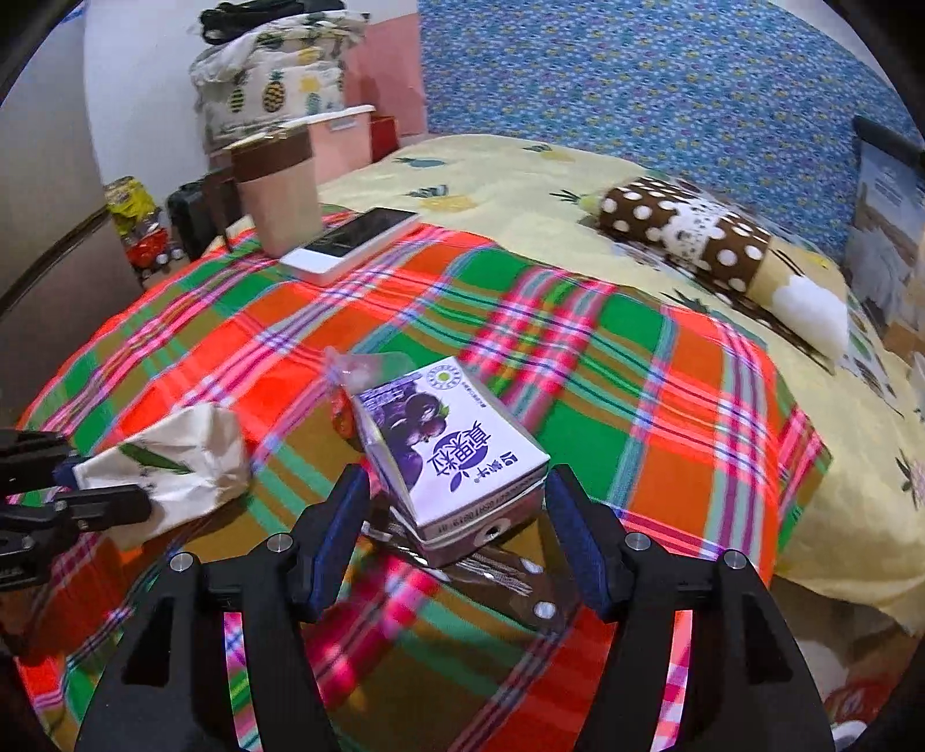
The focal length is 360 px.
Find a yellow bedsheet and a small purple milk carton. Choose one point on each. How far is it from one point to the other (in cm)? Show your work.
Yellow bedsheet: at (473, 194), depth ≈ 65.6 cm
Small purple milk carton: at (461, 471), depth ≈ 11.9 cm
Offset across the image ≈ 42.0 cm
Depth offset = 65.6 - 11.9 = 53.7 cm
Total distance = sqrt(offset across the image^2 + depth offset^2) = sqrt(42.0^2 + 53.7^2) = 68.2 cm
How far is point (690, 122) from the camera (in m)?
0.68
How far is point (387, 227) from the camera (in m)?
0.33
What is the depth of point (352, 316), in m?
0.24
